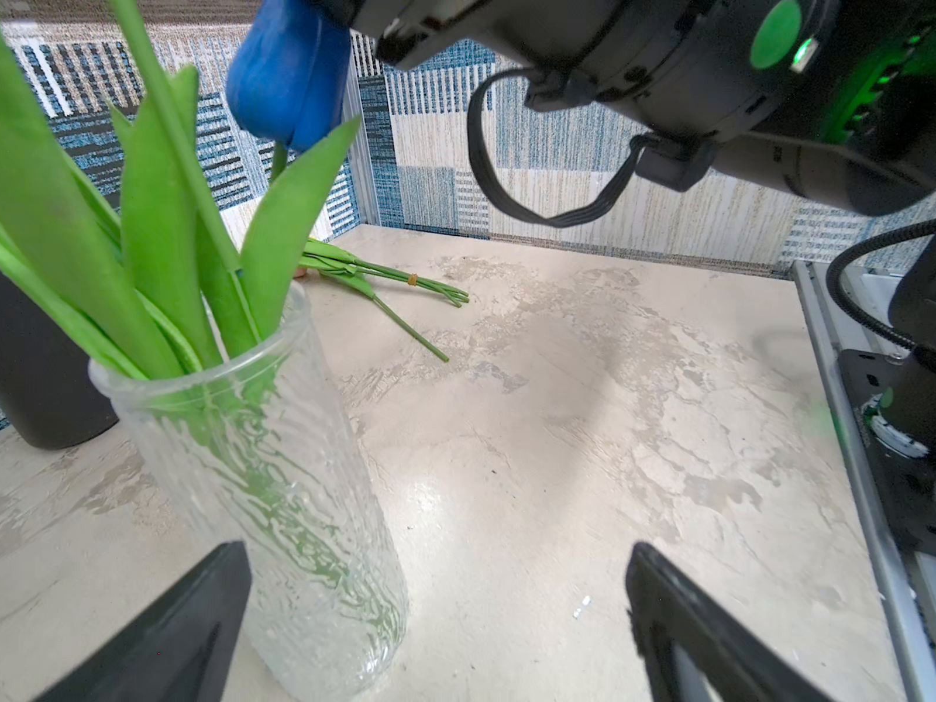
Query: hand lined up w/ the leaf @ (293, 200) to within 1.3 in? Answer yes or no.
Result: No
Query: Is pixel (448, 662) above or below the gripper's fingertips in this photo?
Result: Below
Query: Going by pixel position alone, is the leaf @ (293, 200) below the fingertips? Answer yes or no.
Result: No
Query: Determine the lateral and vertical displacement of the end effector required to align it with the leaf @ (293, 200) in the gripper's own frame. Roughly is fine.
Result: 5 cm to the left, 7 cm up
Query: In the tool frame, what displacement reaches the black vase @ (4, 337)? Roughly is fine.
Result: 35 cm to the left, 6 cm down, 23 cm forward
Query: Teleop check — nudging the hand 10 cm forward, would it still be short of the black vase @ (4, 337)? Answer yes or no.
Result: Yes
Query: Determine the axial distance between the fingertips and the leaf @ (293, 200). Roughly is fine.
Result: 8 cm
